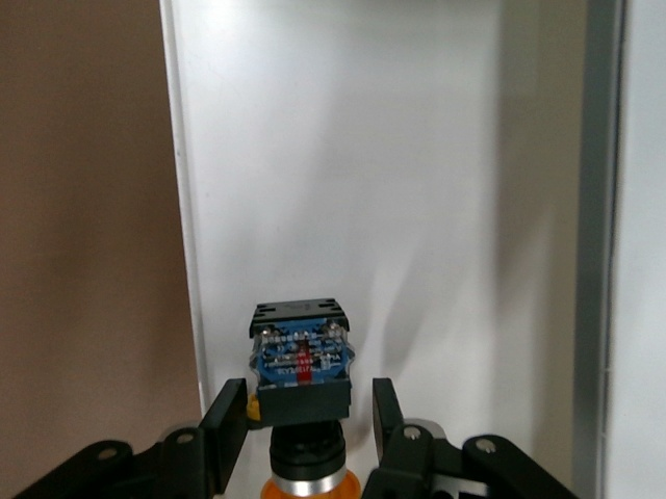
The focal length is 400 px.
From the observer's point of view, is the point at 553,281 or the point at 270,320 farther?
the point at 553,281

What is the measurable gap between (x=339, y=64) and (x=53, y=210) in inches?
12.17

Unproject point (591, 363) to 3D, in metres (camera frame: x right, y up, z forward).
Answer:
(0.090, -0.040, 0.140)

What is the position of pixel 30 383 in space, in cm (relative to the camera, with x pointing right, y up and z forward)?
(-27.4, -11.9, 35.9)

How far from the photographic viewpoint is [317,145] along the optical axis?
15.9 centimetres

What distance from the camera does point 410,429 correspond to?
0.115 metres

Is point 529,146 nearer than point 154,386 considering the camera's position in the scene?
Yes

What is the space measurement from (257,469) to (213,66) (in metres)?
0.164

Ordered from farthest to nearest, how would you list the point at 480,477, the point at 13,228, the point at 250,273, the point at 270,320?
1. the point at 13,228
2. the point at 250,273
3. the point at 270,320
4. the point at 480,477

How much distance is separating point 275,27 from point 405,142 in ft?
0.218

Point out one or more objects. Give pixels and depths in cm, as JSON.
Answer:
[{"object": "button", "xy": [303, 358], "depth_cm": 13.3}]

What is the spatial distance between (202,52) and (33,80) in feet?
0.906

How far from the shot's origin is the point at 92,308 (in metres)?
0.358

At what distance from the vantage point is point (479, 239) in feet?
0.574

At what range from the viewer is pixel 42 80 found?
32.8 cm

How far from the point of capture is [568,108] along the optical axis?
169 mm

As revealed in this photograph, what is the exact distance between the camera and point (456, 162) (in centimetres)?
16.8

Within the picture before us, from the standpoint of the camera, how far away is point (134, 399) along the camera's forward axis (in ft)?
1.227
